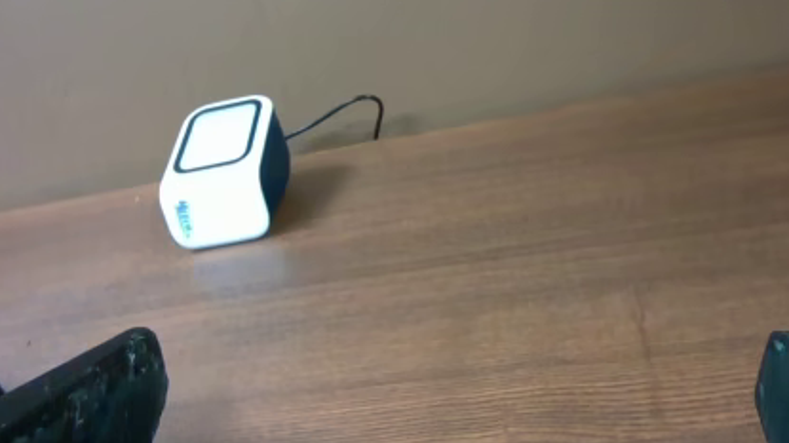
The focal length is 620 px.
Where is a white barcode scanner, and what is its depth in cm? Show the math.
Location: (229, 166)
Opposite edges: (160, 185), (287, 160)
Apparent size = sqrt((287 - 160)**2 + (185 - 160)**2) = 129 px
True size ~ 10.8 cm
Distance from the camera = focal length * true size / apparent size = 620 * 10.8 / 129 = 51.9 cm
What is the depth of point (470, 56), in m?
0.63
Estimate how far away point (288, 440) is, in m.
0.32
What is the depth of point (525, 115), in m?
0.65
